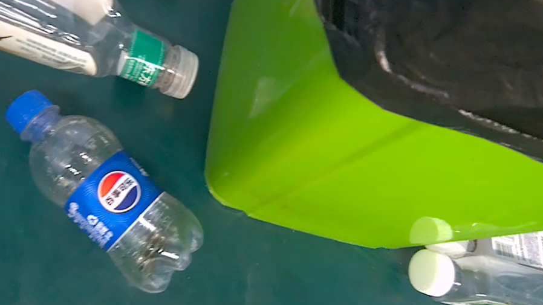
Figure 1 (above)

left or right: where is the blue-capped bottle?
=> left
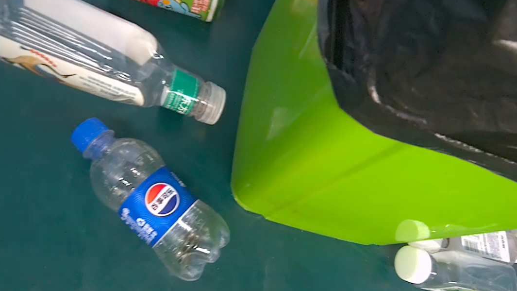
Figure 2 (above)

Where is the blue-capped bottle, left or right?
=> left
